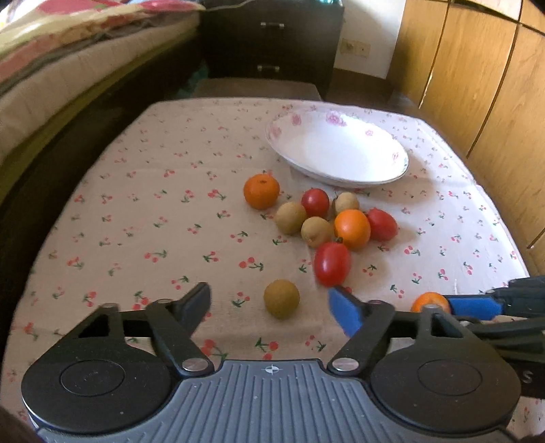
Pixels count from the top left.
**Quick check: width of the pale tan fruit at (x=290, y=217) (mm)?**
My estimate is 24 millimetres.

